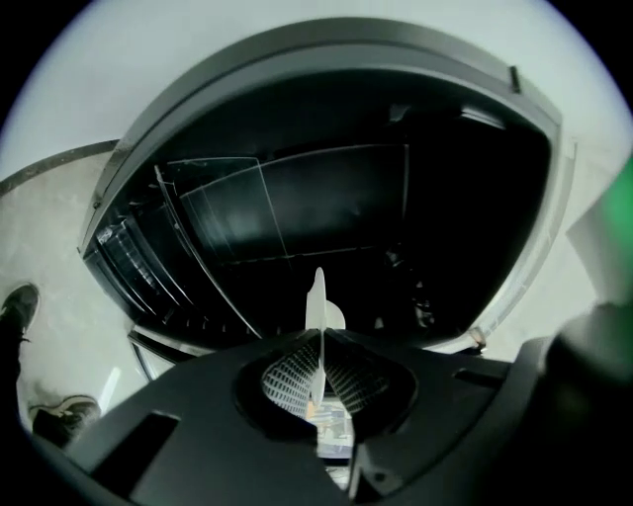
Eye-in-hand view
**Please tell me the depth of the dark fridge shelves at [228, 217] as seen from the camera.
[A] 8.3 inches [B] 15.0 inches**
[B]

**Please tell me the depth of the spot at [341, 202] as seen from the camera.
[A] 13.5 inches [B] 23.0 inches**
[A]

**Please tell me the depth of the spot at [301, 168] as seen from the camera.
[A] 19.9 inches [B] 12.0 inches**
[B]

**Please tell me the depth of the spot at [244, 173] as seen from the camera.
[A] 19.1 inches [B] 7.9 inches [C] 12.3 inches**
[C]

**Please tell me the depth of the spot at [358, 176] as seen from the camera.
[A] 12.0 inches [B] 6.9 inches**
[A]

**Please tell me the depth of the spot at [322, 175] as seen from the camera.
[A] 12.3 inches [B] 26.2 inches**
[A]

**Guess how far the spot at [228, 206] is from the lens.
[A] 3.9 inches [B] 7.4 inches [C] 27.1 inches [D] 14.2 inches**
[D]

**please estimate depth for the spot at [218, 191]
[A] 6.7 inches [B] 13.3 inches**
[B]

